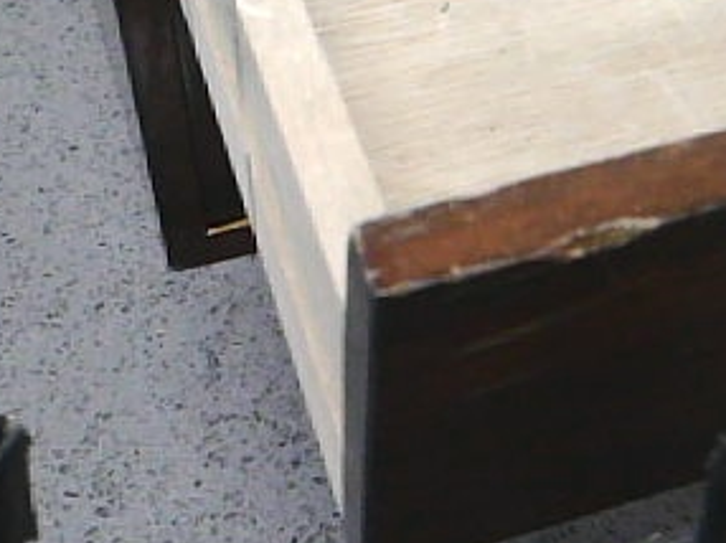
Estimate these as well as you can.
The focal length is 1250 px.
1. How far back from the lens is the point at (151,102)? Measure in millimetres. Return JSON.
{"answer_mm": 303}
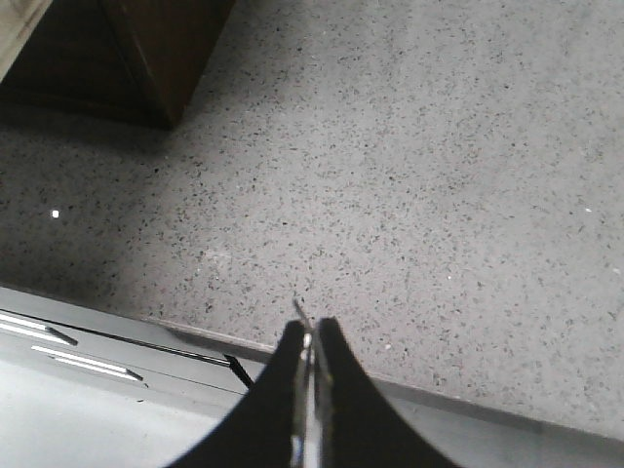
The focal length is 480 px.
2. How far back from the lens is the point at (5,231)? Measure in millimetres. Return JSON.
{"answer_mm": 286}
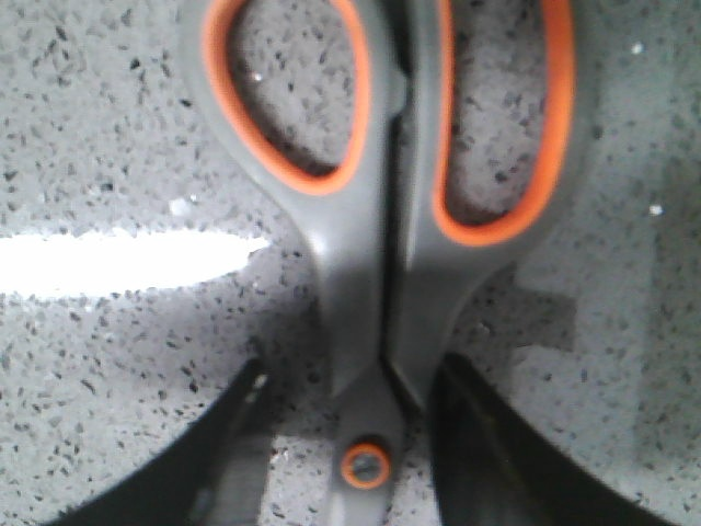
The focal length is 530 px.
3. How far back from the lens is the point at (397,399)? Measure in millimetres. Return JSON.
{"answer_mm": 118}
